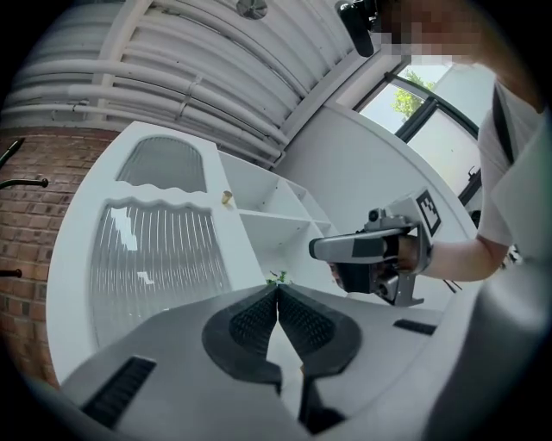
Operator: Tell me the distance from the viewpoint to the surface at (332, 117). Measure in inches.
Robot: The surface at (332, 117) sits about 44.1 inches away.
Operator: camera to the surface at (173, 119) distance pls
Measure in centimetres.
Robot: 65.8 centimetres, roughly.
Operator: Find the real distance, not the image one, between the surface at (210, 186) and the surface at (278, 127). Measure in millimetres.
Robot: It comes to 1633 millimetres.
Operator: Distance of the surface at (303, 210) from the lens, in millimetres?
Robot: It's roughly 619 millimetres from the lens.
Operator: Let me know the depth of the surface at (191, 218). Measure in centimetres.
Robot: It's about 20.6 centimetres away.
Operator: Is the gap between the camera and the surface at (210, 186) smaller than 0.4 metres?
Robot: yep
